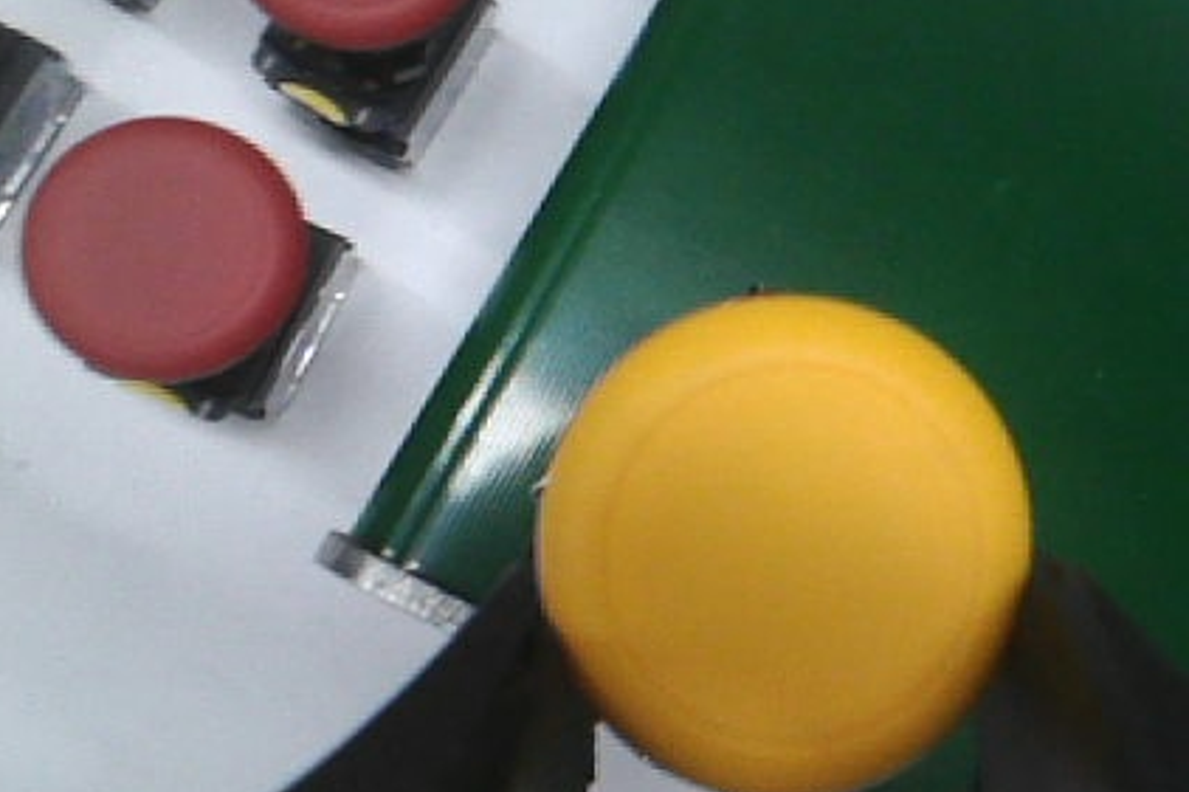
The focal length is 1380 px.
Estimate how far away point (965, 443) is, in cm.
11.7
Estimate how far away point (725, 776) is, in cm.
11.4
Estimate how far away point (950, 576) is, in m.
0.115
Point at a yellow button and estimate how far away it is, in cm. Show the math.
Location: (781, 528)
Edges: (671, 767), (895, 319)
Span in pixels = √((895 - 671)² + (767 - 319)²) = 501 px
True span ≈ 4.2 cm
Distance from the camera = focal length · true span / span in pixels = 1380 · 4.2 / 501 = 11.6 cm
